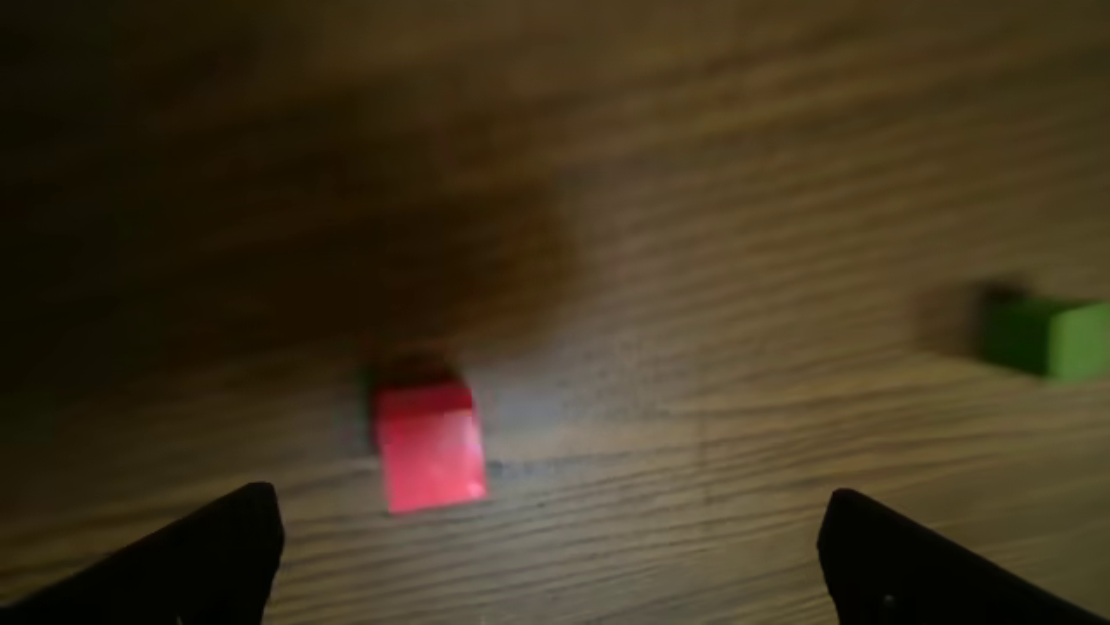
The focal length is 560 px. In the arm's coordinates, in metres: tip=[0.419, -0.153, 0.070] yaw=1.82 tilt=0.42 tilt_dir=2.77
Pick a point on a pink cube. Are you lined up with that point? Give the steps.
Pink cube: pixel (427, 453)
Going straight down, the gripper lands at: (483, 395)
Error right in the picture: about -0.017 m
Error up in the picture: about -0.008 m
Picture right, in the arm's axes = (cos(yaw), sin(yaw)) = (cos(1.82), sin(1.82)) = (-0.247, 0.969)
Picture up, in the arm's axes = (-sin(yaw), cos(yaw)) = (-0.969, -0.247)
Move = error right * picture right + error up * picture up = -0.017 * (-0.247, 0.969) + (-0.008) * (-0.969, -0.247) = (0.012, -0.014) m
New position = tip + move = (0.419, -0.153) + (0.012, -0.014) = (0.431, -0.167) m
Distance to move = sqrt(0.012^2 + (-0.014)^2) = 0.018 m
Lined up (within 0.02 m)? 0.018 < 0.02, so yes
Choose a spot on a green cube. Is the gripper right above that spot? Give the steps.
Green cube: pixel (1046, 335)
Going straight down, the gripper lands at: (483, 395)
Error right in the picture: about 0.199 m
Error up in the picture: about 0.021 m
Picture right, in the arm's axes = (cos(yaw), sin(yaw)) = (cos(1.82), sin(1.82)) = (-0.247, 0.969)
Picture up, in the arm's axes = (-sin(yaw), cos(yaw)) = (-0.969, -0.247)
Move = error right * picture right + error up * picture up = 0.199 * (-0.247, 0.969) + 0.021 * (-0.969, -0.247) = (-0.070, 0.188) m
New position = tip + move = (0.419, -0.153) + (-0.070, 0.188) = (0.349, 0.035) m
Distance to move = sqrt((-0.070)^2 + 0.188^2) = 0.201 m
Lined up (within 0.02 m)? 0.201 >= 0.02, so no
